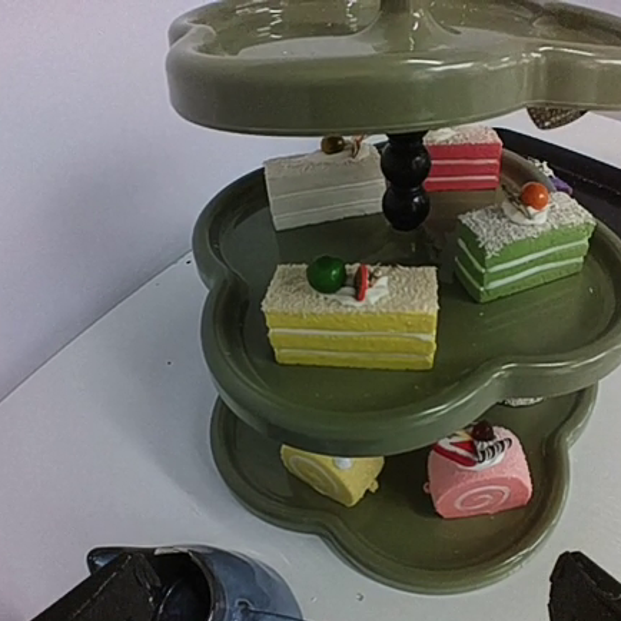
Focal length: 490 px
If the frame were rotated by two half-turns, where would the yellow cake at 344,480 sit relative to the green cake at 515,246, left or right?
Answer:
left
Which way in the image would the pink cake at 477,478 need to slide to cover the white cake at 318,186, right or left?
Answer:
left
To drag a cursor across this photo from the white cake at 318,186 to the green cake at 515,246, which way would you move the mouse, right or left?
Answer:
right
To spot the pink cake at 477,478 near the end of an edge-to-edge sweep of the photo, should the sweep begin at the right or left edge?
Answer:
left
